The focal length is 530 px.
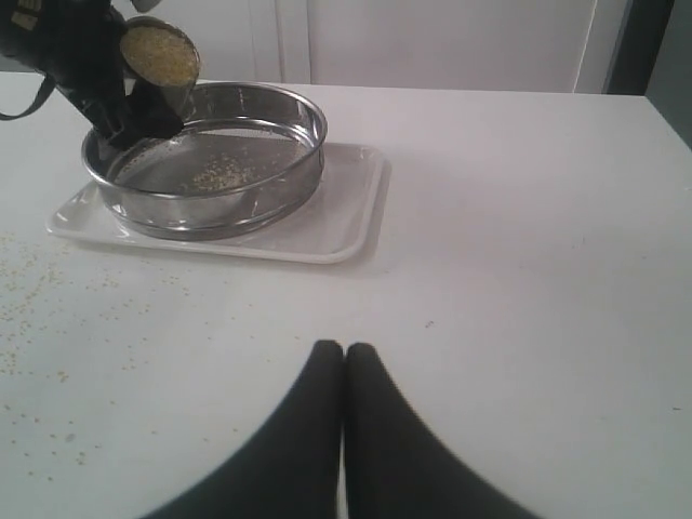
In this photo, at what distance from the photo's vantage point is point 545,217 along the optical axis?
461 millimetres

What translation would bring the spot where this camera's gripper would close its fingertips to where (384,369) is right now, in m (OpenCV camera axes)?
(0.026, 0.052, 0.216)

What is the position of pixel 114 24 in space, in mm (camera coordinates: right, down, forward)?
(-169, -155, 394)

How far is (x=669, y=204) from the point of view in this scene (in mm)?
472

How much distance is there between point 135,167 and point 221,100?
116mm

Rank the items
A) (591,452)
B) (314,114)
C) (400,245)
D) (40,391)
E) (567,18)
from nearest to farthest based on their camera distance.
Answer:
1. (591,452)
2. (40,391)
3. (400,245)
4. (314,114)
5. (567,18)

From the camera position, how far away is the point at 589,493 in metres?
0.271

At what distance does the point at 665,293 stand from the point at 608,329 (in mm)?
63

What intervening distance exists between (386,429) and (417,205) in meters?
0.409

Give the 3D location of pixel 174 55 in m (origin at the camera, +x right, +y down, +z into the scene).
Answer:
(-0.135, -0.143, 0.425)

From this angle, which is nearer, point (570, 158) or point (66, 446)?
point (66, 446)

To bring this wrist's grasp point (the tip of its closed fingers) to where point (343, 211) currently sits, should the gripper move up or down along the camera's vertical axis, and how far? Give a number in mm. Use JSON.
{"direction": "up", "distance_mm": 54}

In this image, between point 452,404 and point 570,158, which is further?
point 570,158

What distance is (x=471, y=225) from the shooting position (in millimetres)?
455

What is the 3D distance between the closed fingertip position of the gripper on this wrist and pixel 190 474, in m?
0.207

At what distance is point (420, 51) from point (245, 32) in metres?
0.297

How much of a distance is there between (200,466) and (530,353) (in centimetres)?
21.0

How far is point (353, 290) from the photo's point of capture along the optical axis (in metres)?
0.395

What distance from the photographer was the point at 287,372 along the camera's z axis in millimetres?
336

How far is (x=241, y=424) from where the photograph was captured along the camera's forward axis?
1.012ft

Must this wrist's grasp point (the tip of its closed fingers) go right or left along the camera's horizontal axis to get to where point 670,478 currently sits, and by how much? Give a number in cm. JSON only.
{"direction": "right", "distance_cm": 16.8}

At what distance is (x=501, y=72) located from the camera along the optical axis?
89.8cm

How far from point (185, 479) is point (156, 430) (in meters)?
0.037

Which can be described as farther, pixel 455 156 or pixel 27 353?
pixel 455 156

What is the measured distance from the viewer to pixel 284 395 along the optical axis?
32.2 cm

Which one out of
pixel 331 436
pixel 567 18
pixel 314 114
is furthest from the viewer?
pixel 567 18

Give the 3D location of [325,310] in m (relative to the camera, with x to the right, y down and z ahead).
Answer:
(-0.013, 0.053, 0.378)
